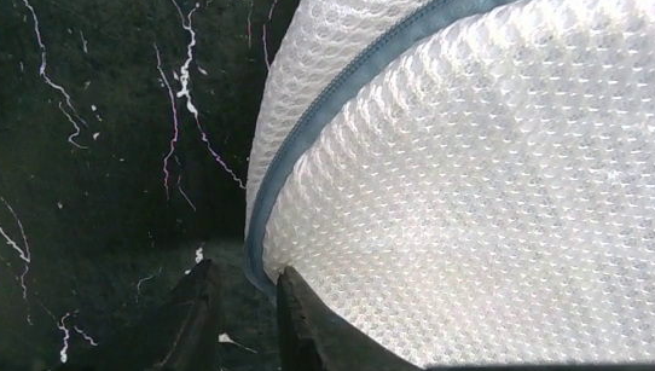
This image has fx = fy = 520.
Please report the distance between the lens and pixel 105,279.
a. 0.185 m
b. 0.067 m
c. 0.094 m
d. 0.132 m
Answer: a
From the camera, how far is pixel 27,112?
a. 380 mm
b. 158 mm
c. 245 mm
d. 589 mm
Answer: b
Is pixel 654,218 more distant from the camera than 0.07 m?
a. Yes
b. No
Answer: a
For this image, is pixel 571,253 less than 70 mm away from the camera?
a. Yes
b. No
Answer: b
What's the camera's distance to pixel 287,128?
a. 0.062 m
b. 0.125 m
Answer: b
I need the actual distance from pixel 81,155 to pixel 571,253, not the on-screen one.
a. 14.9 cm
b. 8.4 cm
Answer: a
